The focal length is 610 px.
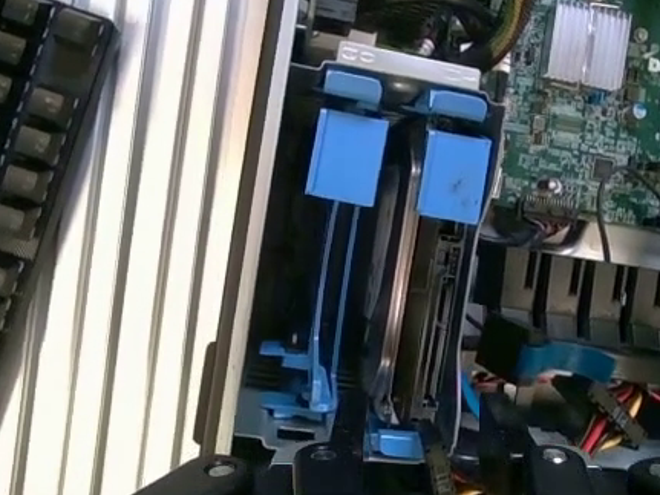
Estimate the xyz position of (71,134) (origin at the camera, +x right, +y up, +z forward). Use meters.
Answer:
(-0.129, 0.057, 0.309)

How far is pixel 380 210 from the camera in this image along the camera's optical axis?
207 mm

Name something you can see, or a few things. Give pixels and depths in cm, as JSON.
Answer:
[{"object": "disk", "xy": [428, 313], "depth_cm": 19.2}]

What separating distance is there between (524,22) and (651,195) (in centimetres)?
14.9

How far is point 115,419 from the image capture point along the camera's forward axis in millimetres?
347

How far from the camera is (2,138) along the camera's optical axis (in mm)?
294

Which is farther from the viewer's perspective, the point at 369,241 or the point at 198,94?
the point at 198,94

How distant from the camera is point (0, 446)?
342 millimetres

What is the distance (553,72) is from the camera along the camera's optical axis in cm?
31.3

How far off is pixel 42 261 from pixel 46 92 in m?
0.087

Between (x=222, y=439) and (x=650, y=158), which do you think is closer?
(x=222, y=439)

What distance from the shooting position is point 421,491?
18.0 cm

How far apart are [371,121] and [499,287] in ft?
0.358

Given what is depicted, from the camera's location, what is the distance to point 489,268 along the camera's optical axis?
0.265m

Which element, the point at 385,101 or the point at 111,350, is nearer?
the point at 385,101

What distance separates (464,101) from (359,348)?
96mm

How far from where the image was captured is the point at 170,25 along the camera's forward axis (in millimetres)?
330

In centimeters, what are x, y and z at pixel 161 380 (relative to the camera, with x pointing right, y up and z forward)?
(-9.3, -7.4, 34.6)
